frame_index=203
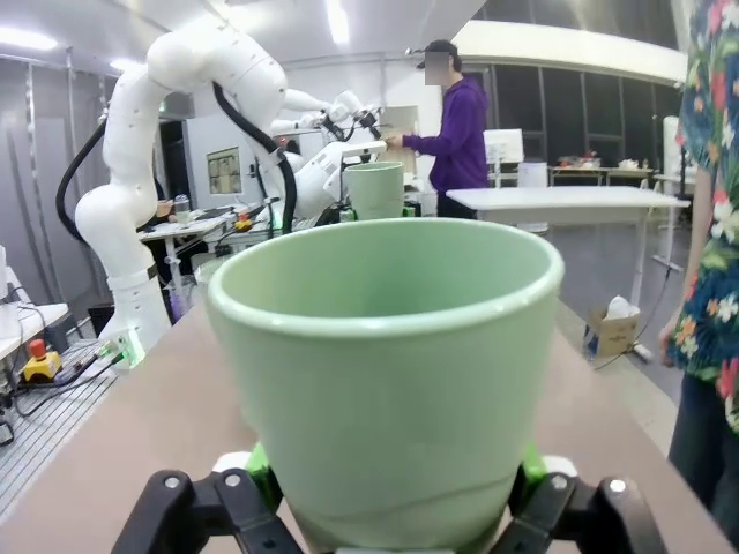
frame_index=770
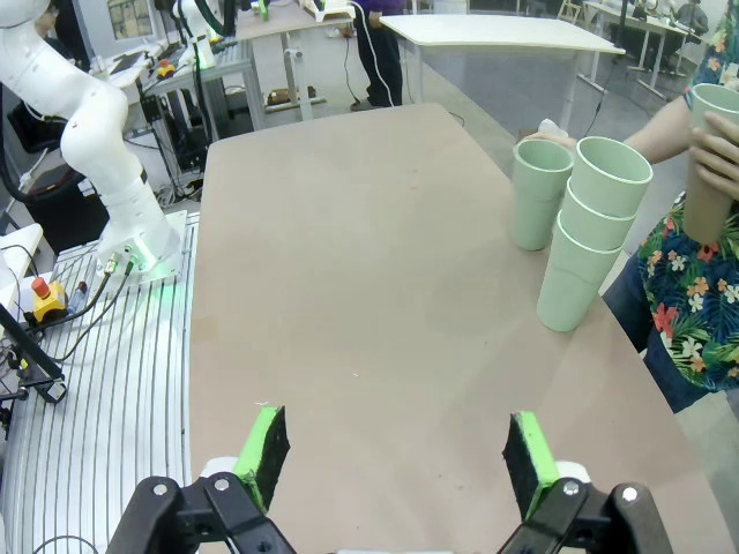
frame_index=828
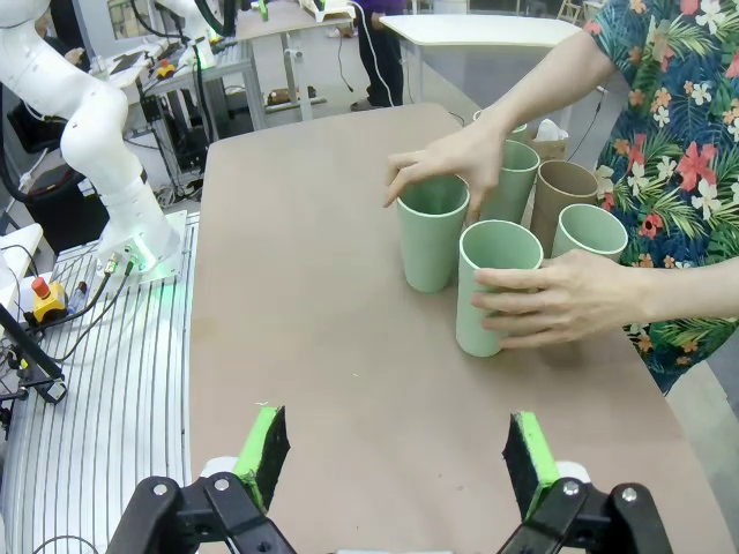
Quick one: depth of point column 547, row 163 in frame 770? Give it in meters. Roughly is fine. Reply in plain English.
The depth of point column 547, row 163 in frame 770 is 0.55 m.
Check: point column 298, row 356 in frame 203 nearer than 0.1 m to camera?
Yes.
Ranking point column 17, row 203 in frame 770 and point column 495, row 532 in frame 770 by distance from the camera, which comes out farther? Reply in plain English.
Measured from the camera, the farther of point column 17, row 203 in frame 770 and point column 495, row 532 in frame 770 is point column 17, row 203 in frame 770.
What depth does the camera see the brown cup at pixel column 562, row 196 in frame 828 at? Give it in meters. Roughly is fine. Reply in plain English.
The distance from the camera to the brown cup at pixel column 562, row 196 in frame 828 is 0.47 m.
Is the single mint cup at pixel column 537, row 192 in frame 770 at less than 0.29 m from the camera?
No.
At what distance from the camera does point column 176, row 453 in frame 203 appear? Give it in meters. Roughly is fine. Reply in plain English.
The distance from the camera to point column 176, row 453 in frame 203 is 0.36 m.
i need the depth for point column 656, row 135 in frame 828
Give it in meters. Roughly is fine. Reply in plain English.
Point column 656, row 135 in frame 828 sits 0.45 m from the camera.
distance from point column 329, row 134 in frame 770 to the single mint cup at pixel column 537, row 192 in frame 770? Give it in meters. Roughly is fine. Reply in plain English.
The single mint cup at pixel column 537, row 192 in frame 770 lies at a distance from point column 329, row 134 in frame 770 of about 0.57 m.
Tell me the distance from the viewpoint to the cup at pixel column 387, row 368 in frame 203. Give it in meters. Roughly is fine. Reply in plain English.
The photo places the cup at pixel column 387, row 368 in frame 203 at a depth of 0.06 m.
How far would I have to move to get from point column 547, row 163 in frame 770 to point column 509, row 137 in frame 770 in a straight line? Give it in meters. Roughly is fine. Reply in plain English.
Going straight from point column 547, row 163 in frame 770 to point column 509, row 137 in frame 770 covers 2.42 m.
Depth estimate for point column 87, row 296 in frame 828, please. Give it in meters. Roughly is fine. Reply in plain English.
Point column 87, row 296 in frame 828 has a depth from the camera of 0.83 m.
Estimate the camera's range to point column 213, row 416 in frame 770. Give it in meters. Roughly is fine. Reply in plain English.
From where the picture was taken, point column 213, row 416 in frame 770 is about 0.48 m away.
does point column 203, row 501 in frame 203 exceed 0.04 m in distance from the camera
Yes.
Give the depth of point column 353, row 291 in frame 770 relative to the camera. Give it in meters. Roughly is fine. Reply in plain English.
From the lens, point column 353, row 291 in frame 770 is about 0.60 m away.
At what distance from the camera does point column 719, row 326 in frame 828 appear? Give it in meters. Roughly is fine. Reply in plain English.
Point column 719, row 326 in frame 828 lies at roughly 0.45 m from the camera.
